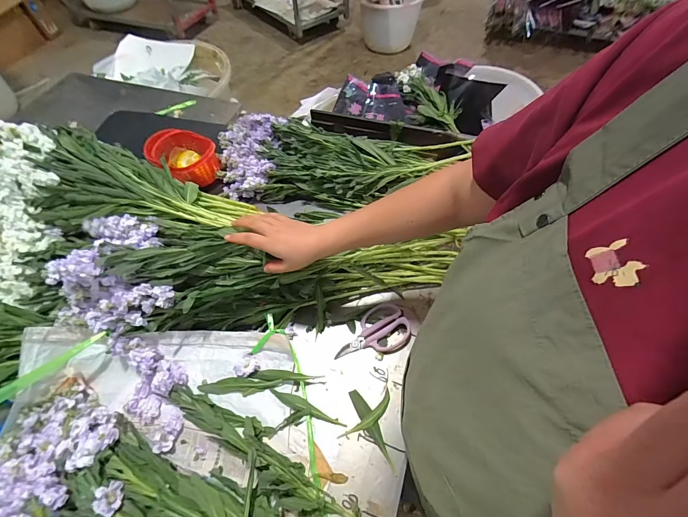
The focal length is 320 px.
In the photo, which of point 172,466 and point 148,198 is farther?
point 148,198

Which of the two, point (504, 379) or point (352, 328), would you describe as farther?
point (352, 328)

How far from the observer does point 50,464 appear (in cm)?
49.4

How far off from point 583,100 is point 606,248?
0.376 feet

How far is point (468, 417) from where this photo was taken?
254 millimetres

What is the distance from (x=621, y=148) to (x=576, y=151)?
0.078ft

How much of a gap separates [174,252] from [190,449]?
13.68 inches

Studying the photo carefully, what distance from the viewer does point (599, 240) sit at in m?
0.189

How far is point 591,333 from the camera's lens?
183 mm

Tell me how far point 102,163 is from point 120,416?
1.772ft

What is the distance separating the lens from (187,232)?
23.30 inches

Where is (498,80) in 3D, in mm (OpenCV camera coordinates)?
(841, -974, 1727)

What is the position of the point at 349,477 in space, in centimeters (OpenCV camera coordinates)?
(0.8, 35.7, 51.7)

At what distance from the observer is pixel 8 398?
1.704 feet

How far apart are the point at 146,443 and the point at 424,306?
0.577m

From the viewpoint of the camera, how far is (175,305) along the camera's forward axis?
56.3cm

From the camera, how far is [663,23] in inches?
7.51

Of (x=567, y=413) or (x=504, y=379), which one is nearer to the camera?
(x=567, y=413)

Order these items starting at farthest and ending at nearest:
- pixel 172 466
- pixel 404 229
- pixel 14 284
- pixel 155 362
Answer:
pixel 14 284 → pixel 155 362 → pixel 172 466 → pixel 404 229

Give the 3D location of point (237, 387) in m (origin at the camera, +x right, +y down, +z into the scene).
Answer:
(-0.198, 0.240, 0.588)

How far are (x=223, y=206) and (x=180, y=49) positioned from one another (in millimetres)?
1529

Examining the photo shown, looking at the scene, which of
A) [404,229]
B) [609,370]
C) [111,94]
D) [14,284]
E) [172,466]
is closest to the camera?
[609,370]

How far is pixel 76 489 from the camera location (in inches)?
19.34
